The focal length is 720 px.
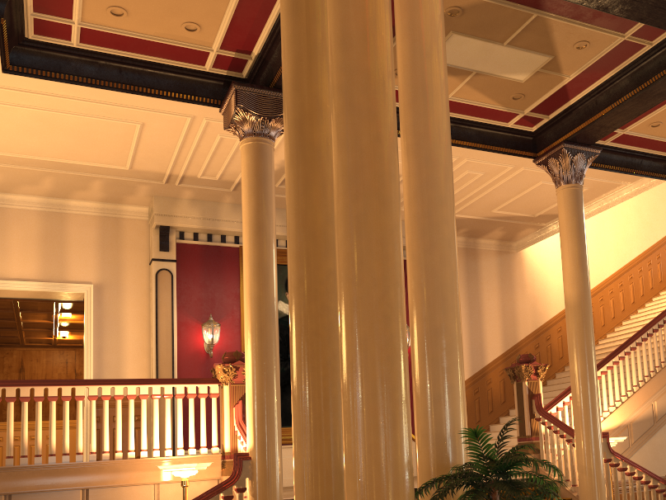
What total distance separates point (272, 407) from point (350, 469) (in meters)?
4.01

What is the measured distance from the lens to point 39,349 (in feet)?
54.3

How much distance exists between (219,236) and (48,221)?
262 centimetres

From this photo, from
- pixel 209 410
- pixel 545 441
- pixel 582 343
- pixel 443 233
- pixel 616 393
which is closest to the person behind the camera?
pixel 443 233

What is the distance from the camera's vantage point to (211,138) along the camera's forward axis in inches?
404

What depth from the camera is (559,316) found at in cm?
1523

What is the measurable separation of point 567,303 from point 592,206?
14.8ft

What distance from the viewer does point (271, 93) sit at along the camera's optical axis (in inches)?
319

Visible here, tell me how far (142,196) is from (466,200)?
17.7 feet

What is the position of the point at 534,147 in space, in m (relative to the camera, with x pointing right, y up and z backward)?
(2.76, 1.41, -9.98)

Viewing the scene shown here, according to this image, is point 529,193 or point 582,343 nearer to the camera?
point 582,343

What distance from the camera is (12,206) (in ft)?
39.5

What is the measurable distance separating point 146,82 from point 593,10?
4649 mm

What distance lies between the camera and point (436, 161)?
4902mm

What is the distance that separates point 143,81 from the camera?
8.25 m

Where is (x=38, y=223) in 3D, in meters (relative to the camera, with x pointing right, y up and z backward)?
(-4.58, 0.36, -12.12)

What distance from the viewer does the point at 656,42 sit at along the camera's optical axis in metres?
7.81

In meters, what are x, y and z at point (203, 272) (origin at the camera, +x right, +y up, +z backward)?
(-2.16, -0.41, -12.55)

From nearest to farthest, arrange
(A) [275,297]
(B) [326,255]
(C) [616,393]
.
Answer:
(B) [326,255] → (A) [275,297] → (C) [616,393]

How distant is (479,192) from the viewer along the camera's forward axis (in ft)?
40.7

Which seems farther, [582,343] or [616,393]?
[616,393]

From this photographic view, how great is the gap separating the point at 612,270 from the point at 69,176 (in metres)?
11.4

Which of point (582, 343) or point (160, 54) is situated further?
point (582, 343)
